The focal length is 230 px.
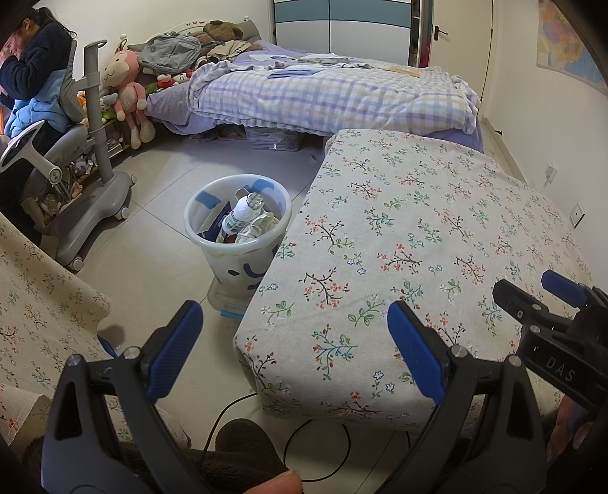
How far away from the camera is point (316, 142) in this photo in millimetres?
1178

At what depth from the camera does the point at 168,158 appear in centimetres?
117.1

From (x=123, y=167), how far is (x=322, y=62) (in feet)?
4.465

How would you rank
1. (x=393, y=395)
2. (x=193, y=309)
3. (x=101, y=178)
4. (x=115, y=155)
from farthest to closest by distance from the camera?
(x=115, y=155) > (x=101, y=178) > (x=393, y=395) > (x=193, y=309)

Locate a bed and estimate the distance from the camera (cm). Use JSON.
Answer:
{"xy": [323, 95], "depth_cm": 63.9}

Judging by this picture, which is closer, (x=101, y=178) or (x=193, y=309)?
(x=193, y=309)

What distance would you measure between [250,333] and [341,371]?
0.336 ft

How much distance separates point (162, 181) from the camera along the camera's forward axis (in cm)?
101.2

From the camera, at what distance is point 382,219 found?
32.7cm

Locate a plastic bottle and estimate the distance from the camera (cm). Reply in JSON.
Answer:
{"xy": [243, 211], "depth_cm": 32.6}

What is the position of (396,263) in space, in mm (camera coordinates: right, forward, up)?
(129, 274, -30)

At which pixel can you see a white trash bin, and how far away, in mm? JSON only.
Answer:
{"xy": [213, 227], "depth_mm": 416}

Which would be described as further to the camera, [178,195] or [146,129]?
[146,129]

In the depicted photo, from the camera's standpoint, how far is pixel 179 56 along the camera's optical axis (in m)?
1.003

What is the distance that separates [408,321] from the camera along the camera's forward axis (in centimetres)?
8.8

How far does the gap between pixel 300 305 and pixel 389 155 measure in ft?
1.265

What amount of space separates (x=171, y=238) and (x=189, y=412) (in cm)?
58.0

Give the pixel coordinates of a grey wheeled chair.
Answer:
[91, 198]

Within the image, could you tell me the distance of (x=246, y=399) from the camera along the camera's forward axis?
0.427 meters

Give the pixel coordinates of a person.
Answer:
(34, 87)

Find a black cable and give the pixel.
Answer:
[349, 448]

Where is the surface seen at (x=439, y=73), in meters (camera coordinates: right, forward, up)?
(1.015, 1.097, 1.163)

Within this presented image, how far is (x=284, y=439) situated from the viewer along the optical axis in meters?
0.363
